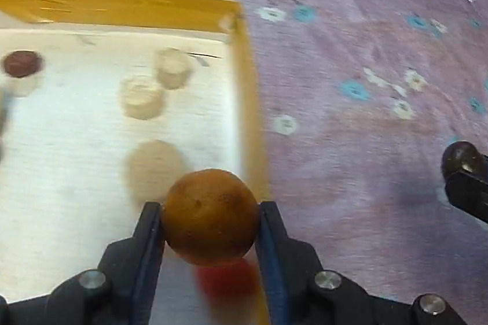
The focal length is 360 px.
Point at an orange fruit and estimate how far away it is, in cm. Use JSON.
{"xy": [211, 210], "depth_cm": 10.3}
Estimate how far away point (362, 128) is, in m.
0.250
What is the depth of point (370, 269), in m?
0.190
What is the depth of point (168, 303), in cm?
16.9
